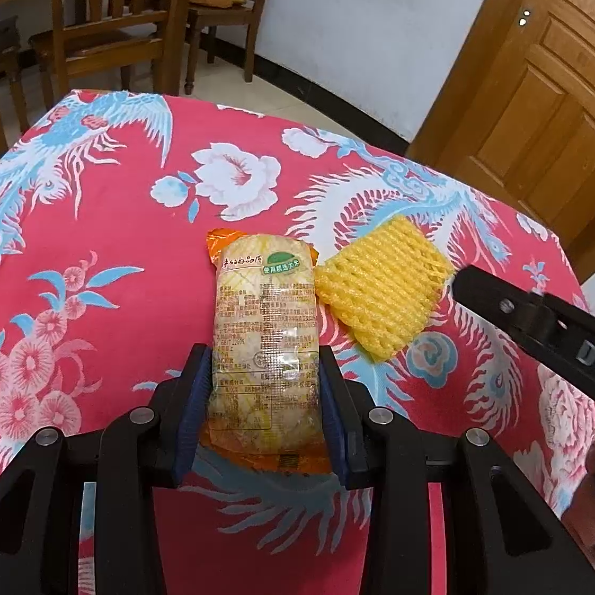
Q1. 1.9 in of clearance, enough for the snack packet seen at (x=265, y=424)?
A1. Yes.

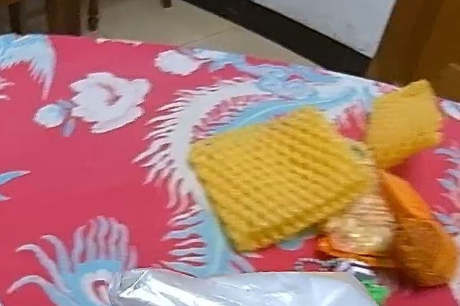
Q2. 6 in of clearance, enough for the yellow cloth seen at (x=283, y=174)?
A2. Yes.

